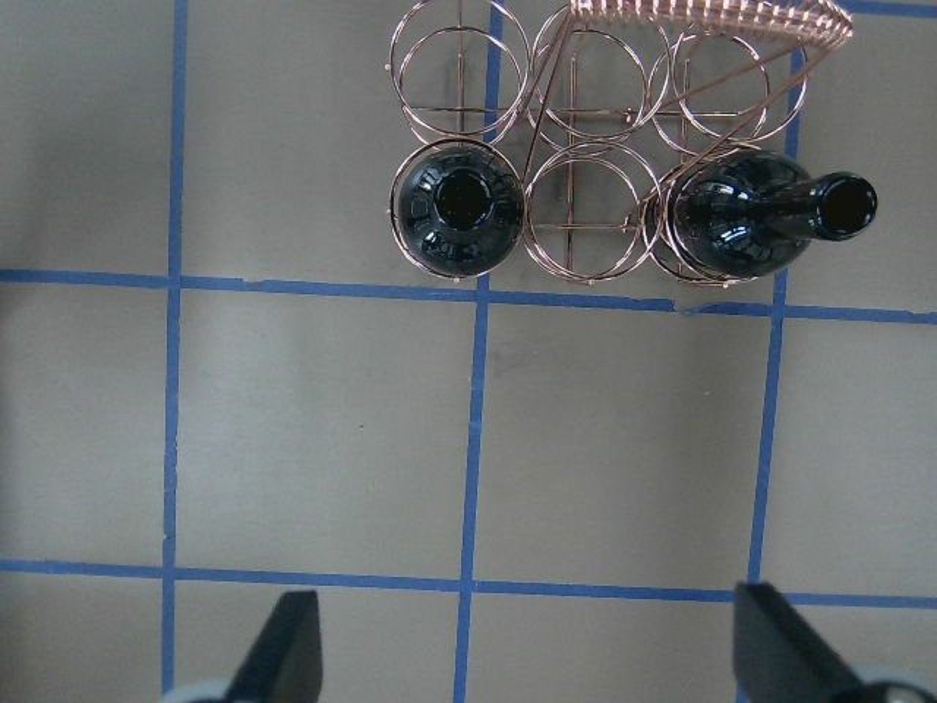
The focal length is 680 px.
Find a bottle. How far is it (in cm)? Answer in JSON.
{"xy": [747, 211], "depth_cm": 35.4}
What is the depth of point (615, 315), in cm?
54.0
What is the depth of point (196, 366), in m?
0.541
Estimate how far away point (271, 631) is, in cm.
12.5
